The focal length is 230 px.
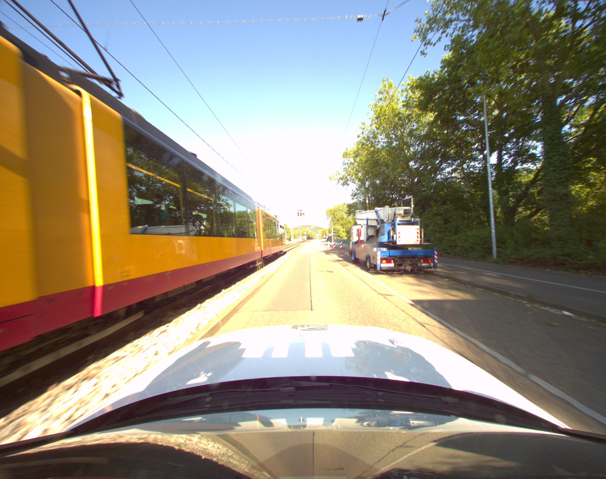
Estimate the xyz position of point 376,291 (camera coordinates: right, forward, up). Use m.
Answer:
(2.01, 6.55, -1.51)

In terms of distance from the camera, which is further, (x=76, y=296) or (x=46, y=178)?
(x=76, y=296)

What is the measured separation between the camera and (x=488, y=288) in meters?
6.65

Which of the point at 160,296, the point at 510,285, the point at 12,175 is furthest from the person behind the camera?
the point at 510,285

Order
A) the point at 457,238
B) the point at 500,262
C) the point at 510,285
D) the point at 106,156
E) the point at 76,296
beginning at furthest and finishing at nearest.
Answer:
the point at 457,238 → the point at 500,262 → the point at 510,285 → the point at 106,156 → the point at 76,296

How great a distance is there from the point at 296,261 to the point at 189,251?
10887 mm

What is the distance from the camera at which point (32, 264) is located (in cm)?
216

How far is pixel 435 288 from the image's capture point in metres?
6.85

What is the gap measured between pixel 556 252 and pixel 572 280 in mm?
2246

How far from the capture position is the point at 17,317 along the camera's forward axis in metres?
2.05

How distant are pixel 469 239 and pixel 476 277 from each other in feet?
20.8

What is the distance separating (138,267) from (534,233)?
15.1m

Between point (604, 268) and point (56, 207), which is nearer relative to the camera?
point (56, 207)

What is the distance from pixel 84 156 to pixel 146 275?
180 cm

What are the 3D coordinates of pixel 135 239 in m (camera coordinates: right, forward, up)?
(-2.62, 3.46, -0.03)

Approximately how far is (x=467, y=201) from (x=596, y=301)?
14868 millimetres

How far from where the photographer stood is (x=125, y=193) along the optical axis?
333 cm

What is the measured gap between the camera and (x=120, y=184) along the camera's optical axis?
323 centimetres

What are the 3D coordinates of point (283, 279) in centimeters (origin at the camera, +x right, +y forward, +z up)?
(-93, 866, -157)

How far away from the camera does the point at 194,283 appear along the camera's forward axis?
18.2ft

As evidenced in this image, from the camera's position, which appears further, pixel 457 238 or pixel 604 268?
pixel 457 238

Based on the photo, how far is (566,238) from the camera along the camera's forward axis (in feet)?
26.7

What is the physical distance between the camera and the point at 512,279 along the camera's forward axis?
23.6 ft
